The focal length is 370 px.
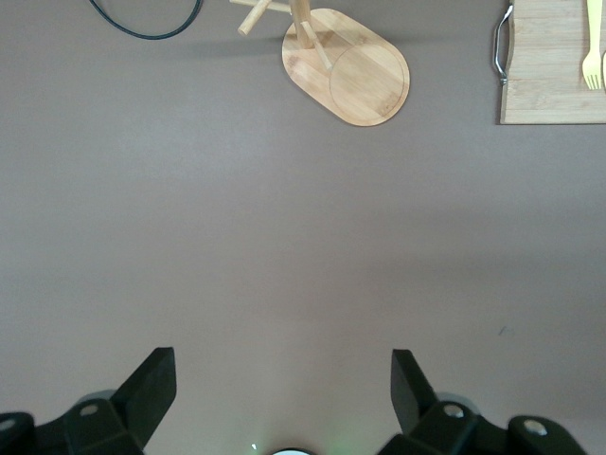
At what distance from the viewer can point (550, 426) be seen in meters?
0.095

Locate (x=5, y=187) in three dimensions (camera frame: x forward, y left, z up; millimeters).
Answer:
(661, 546, 80)

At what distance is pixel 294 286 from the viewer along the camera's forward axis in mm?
663

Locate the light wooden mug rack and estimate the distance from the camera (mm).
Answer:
(350,66), 587 mm

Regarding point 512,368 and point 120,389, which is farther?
point 512,368

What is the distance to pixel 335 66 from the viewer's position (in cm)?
58.8

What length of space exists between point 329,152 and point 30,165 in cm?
53.3

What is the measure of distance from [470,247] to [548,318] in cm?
19.5

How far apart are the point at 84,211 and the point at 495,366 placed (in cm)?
80.0

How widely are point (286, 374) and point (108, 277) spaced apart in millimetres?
380

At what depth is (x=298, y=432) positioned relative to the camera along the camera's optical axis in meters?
0.711

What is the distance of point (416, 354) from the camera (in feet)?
2.203

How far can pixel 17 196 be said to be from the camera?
663 millimetres

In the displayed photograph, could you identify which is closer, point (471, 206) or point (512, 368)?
point (471, 206)

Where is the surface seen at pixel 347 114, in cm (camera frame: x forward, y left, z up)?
(60.0, -6.7, 19.2)

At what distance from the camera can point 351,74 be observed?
589 millimetres

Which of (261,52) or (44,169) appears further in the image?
(44,169)

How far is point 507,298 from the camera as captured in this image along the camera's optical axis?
2.115 ft
